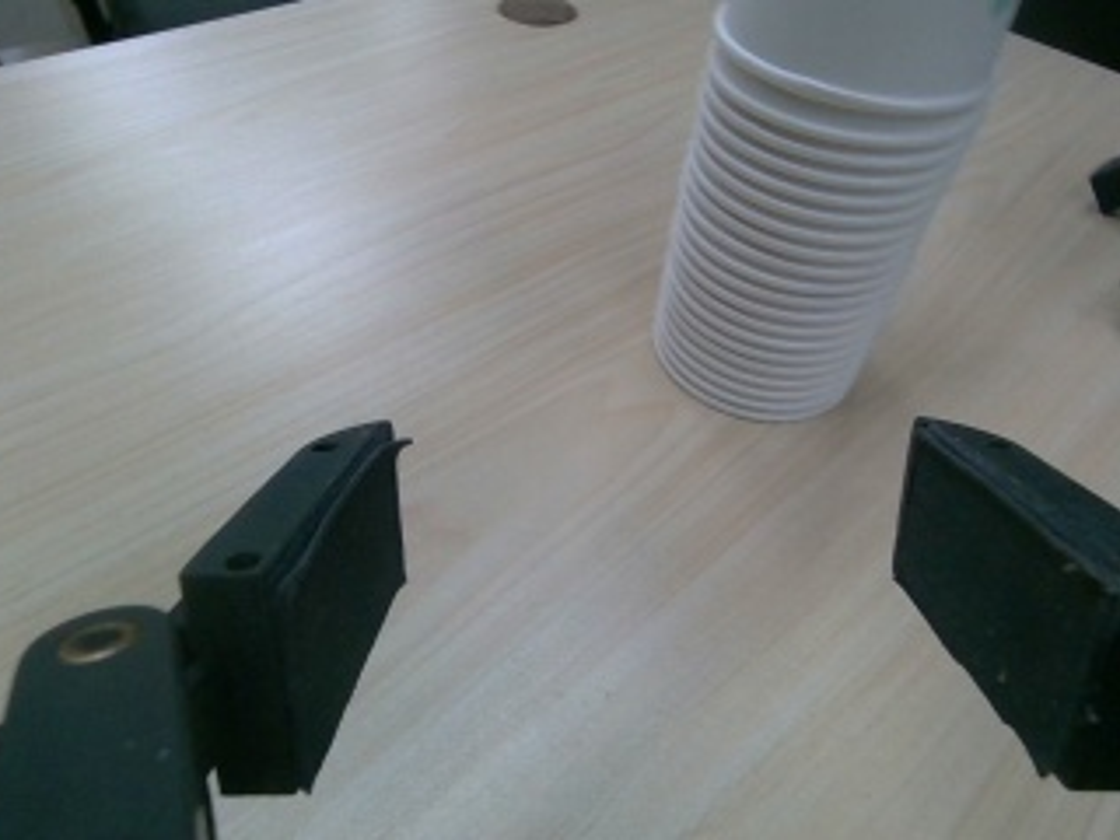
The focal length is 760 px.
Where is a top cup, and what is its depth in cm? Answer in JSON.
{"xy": [901, 57], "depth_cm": 16.4}
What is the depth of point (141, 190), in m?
0.305
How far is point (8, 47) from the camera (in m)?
1.301
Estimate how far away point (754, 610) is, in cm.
20.2
